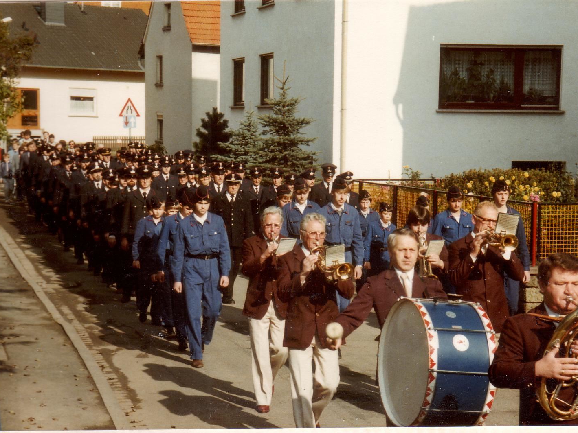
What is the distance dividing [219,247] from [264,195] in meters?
3.97

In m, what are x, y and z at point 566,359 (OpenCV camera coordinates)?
(1.24, 0.64, 3.70)

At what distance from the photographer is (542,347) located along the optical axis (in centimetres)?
395

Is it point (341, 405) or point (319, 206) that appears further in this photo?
point (319, 206)

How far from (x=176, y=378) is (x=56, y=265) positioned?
8048 mm

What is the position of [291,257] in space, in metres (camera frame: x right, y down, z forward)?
(0.02, 0.33, 6.54)

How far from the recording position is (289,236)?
1019cm

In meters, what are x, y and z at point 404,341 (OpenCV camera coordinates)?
(0.70, 0.75, 4.99)

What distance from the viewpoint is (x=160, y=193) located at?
13108mm

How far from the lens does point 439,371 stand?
15.1ft

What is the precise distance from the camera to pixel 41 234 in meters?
19.8

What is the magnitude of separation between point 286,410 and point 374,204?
7.46 m

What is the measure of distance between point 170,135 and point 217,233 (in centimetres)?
2438

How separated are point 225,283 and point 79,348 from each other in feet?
6.57

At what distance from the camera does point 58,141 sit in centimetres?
4447

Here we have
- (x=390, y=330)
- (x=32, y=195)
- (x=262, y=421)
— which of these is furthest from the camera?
(x=32, y=195)

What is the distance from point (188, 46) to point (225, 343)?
22.6 m

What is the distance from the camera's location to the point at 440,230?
9500mm

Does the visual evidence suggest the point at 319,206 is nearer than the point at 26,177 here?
Yes

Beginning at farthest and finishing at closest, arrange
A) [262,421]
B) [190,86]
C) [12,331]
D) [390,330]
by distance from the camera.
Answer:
[190,86], [12,331], [262,421], [390,330]

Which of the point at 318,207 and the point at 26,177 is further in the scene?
the point at 26,177

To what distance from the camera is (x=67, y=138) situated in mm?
45631

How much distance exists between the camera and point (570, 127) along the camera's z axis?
1778 centimetres
